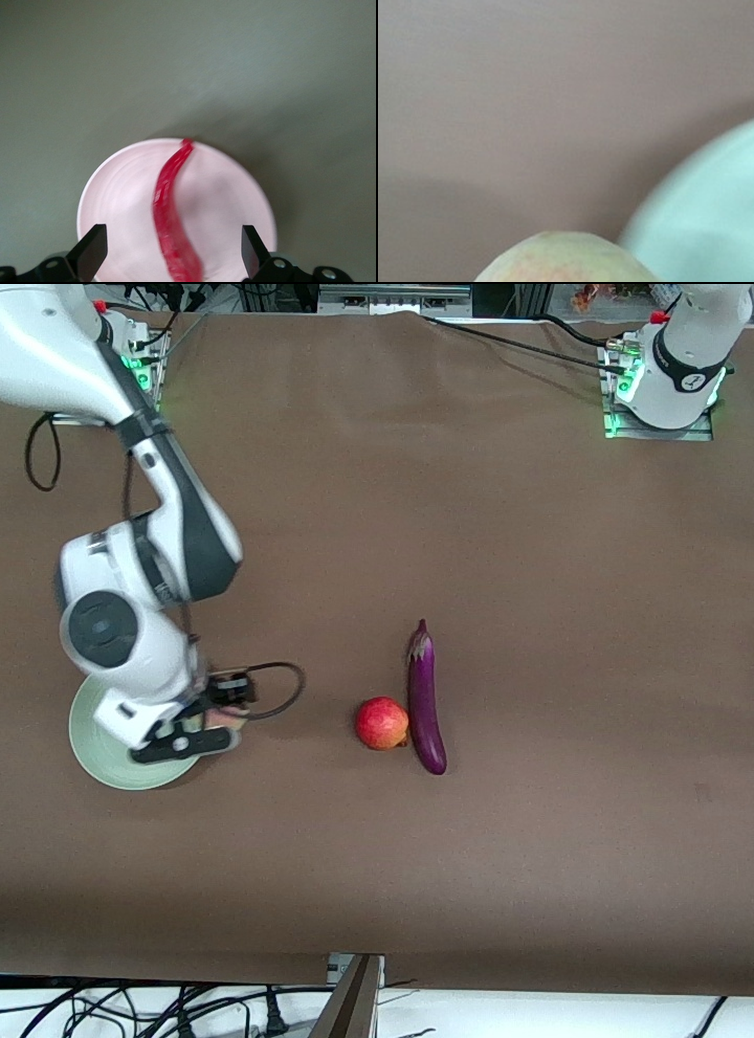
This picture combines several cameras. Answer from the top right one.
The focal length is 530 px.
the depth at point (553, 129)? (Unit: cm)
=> 25.8
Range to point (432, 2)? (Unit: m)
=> 0.261
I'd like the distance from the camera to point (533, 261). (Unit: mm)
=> 140
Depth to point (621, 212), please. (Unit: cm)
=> 25.7
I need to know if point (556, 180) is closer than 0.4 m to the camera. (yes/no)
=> yes
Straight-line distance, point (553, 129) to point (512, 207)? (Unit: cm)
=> 4.4
